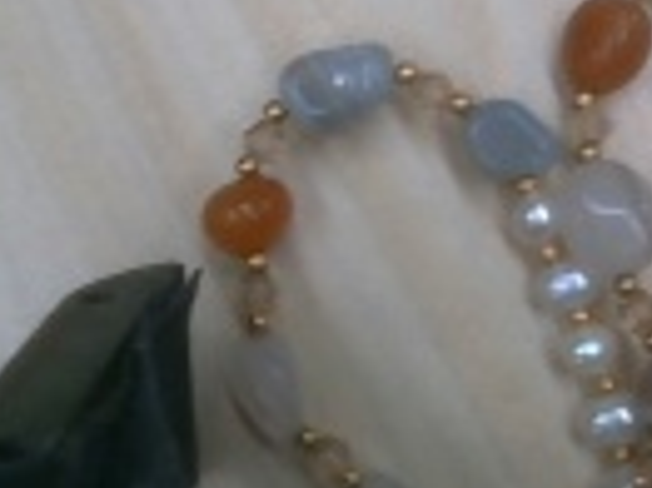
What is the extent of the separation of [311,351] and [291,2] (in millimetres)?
35

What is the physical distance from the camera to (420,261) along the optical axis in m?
0.108

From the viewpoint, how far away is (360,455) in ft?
0.355

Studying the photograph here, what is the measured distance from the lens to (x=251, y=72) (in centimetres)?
11.1

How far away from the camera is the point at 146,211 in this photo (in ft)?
0.364

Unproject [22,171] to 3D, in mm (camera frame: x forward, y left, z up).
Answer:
(112, 30, 7)

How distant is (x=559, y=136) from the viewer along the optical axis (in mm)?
107

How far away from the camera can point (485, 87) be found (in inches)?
4.28

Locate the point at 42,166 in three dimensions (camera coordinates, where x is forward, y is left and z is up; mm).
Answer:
(112, 28, 8)

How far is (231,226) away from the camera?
0.105m

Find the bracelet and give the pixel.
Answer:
[544,415]

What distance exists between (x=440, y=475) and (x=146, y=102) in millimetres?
48

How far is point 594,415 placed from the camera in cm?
10.6
